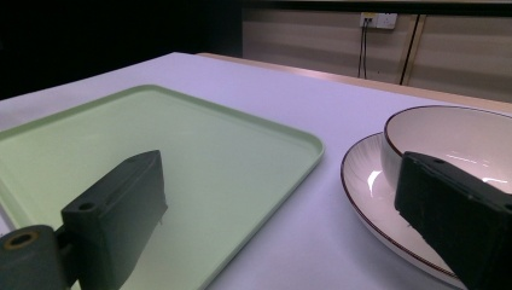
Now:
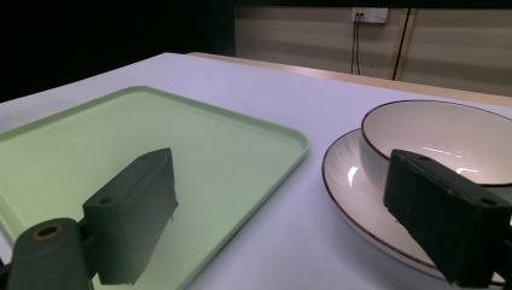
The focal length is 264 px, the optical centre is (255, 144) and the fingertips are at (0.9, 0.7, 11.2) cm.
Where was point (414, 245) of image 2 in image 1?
[432, 252]
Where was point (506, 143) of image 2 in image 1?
out of view
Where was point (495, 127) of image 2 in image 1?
out of view
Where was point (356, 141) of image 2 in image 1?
[376, 146]
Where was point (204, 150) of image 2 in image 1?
[214, 151]
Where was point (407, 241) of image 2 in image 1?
[425, 247]
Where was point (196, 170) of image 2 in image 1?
[205, 172]
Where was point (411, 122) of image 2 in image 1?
[435, 128]
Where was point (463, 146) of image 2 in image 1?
[491, 155]
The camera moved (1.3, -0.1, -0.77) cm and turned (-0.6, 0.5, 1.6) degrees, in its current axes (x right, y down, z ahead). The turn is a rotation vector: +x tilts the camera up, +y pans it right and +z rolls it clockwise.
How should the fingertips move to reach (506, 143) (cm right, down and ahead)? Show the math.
In image 1: out of view, so can't triangulate
Depth by eye ~ 19.7 cm
Right of the camera ~ 18.9 cm
Down from the camera ~ -0.1 cm
Offset = (right, down, depth) - fingertips = (18.9, -0.1, 19.7) - (0.9, 0.7, 11.2) = (18.0, -0.8, 8.5) cm
Between the fingers? no
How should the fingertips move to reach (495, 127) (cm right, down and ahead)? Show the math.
In image 1: out of view, so can't triangulate
Depth by eye ~ 20.5 cm
Right of the camera ~ 18.9 cm
Down from the camera ~ -1.4 cm
Offset = (right, down, depth) - fingertips = (18.9, -1.4, 20.5) - (0.9, 0.7, 11.2) = (18.0, -2.1, 9.3) cm
Between the fingers? no
